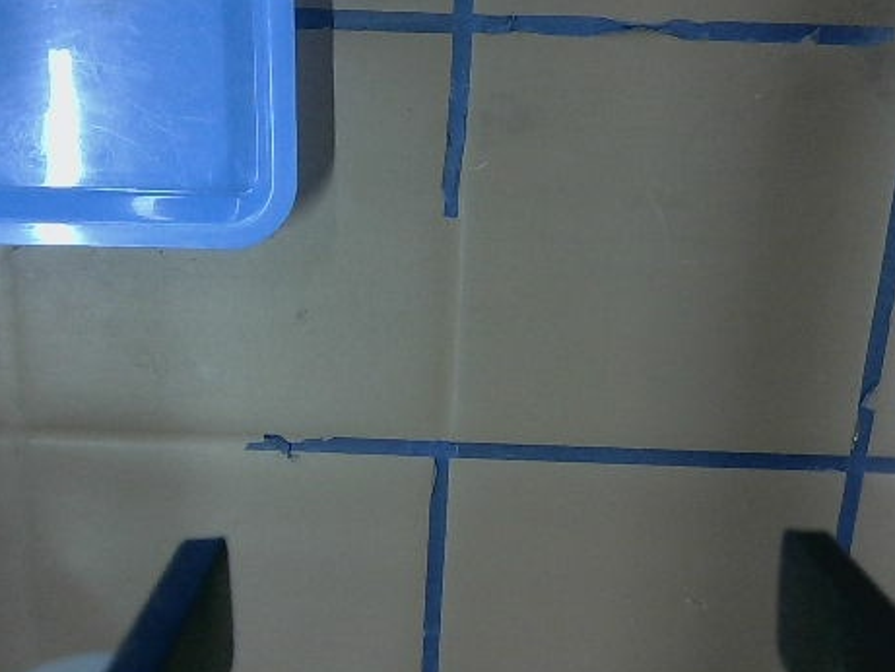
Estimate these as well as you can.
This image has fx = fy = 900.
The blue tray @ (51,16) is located 40.2 centimeters from the end effector's fingertips.
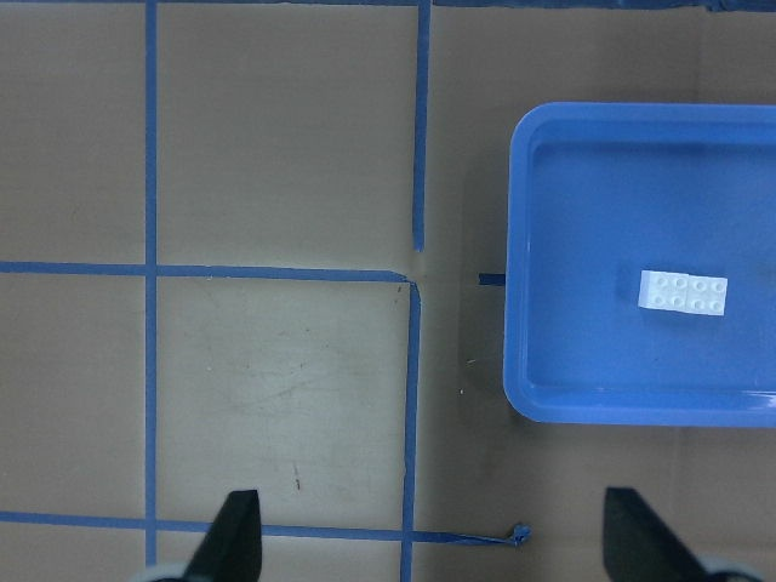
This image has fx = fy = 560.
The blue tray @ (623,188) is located 41.0 centimeters from the end effector's fingertips.
